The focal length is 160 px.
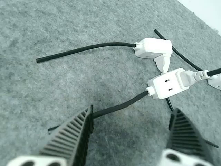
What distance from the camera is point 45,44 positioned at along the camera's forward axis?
172mm

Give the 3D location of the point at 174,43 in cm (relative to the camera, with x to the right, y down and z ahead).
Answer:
(11.9, -7.3, 28.7)

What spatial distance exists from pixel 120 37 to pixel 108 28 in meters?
0.022

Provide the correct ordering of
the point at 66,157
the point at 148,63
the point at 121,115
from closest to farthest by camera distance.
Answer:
the point at 66,157
the point at 121,115
the point at 148,63

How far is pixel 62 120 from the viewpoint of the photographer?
0.490 feet

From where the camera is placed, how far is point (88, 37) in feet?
0.666

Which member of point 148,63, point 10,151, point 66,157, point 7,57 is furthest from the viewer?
point 148,63

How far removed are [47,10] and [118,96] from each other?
13.4 centimetres

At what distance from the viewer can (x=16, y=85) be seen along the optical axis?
0.472 ft

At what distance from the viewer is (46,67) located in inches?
6.40

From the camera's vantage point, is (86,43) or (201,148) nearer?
(201,148)

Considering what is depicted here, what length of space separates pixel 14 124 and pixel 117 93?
0.357 feet

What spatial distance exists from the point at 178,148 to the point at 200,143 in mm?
12

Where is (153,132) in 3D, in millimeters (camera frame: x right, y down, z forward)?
(54, 59, 191)

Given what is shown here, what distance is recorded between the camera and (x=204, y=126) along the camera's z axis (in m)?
0.237

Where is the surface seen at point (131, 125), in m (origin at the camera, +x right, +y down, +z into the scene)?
(0.026, 0.049, 0.181)

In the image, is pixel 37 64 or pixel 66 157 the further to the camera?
pixel 37 64

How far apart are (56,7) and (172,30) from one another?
216 mm

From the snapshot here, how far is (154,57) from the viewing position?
232 millimetres

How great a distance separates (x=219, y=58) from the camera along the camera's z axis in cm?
34.4

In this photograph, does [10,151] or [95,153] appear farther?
[95,153]

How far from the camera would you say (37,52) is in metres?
0.164

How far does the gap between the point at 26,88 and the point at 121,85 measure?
106 mm
